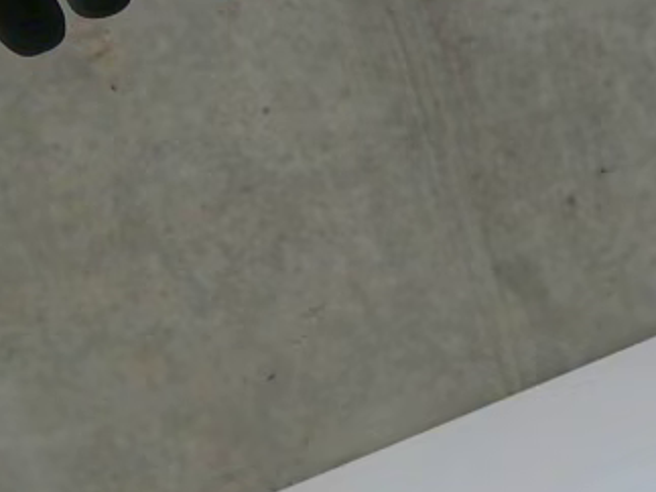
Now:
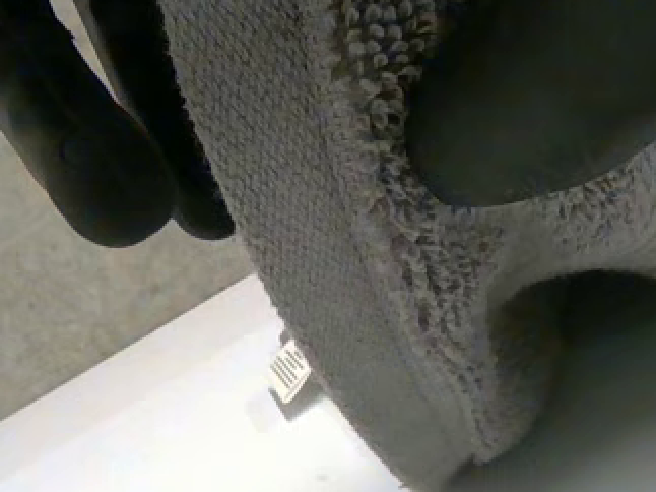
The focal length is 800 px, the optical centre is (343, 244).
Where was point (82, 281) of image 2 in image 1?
[163, 461]
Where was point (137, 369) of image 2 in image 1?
out of view
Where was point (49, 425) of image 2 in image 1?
out of view
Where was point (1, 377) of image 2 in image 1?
out of view
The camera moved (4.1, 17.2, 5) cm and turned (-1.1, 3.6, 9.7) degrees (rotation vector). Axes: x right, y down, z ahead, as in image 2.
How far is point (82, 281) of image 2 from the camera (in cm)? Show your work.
Same point in image 1: (163, 461)
Lens distortion: small
With the camera's turn undone = (163, 461) rotated by (1.1, -3.6, -9.7) degrees = (149, 479)
Parallax in y = 479 - 281 = 198 px
Pixels from centre = 479 - 244 = 235 px
Depth = (focal length · move down - pixels from centre · move ahead) / parallax = (800 · 17.2 - 235 · 5) / 198 = (13760 - 1175) / 198 = 12585 / 198 = 63.6 cm
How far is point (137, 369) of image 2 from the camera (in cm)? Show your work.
Same point in image 1: out of view, so can't triangulate
Depth by eye ≈ 57.6 cm
